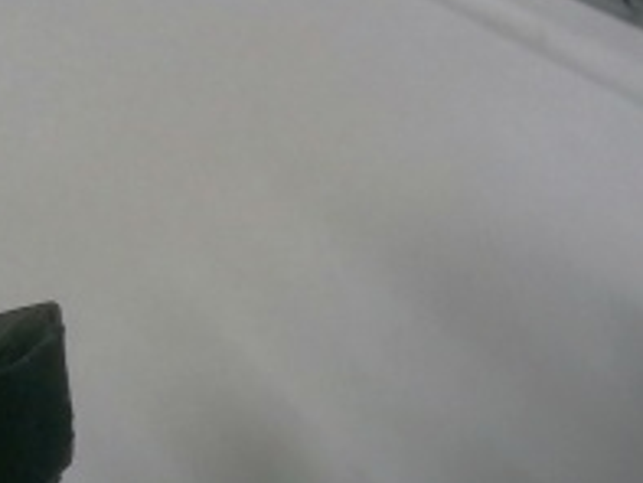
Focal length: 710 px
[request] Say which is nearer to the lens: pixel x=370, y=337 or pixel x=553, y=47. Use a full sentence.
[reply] Between pixel x=370, y=337 and pixel x=553, y=47, the one more in the foreground is pixel x=370, y=337.
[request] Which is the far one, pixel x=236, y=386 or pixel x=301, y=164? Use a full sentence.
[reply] When pixel x=236, y=386 and pixel x=301, y=164 are compared by camera distance, the farther is pixel x=301, y=164.
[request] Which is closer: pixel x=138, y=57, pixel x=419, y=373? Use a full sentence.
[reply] Measured from the camera, the closer of pixel x=138, y=57 and pixel x=419, y=373 is pixel x=419, y=373.
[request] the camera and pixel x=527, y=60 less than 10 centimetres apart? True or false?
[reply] False
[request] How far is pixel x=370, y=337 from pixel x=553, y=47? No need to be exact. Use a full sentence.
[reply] The distance of pixel x=370, y=337 from pixel x=553, y=47 is about 10 centimetres.
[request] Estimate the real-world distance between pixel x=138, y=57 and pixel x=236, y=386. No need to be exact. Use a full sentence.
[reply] The straight-line distance between pixel x=138, y=57 and pixel x=236, y=386 is 12 centimetres.
